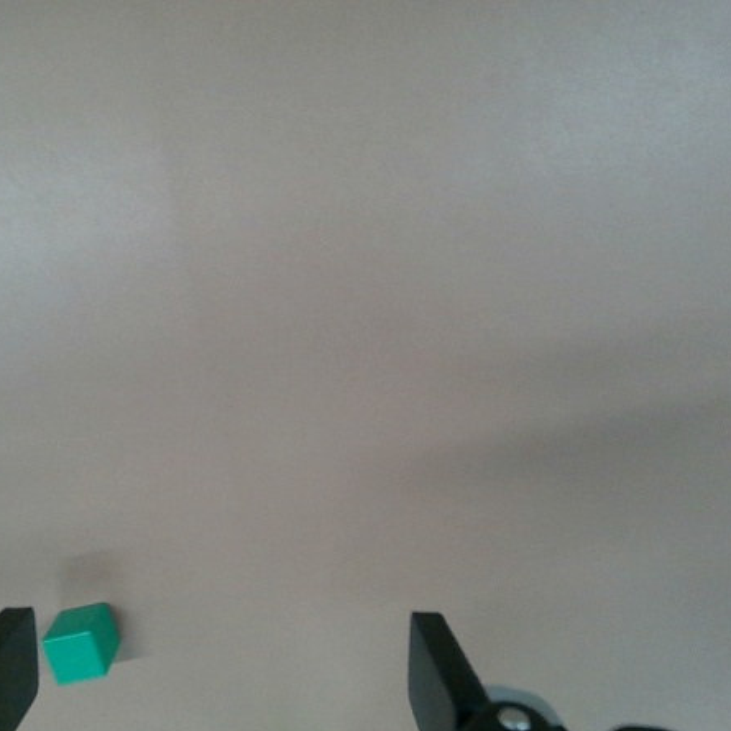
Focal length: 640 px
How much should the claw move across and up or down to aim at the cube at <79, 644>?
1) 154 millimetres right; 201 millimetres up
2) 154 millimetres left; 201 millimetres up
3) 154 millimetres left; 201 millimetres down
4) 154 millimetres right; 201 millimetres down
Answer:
3
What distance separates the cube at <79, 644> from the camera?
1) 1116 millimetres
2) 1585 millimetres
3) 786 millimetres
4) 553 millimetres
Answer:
4
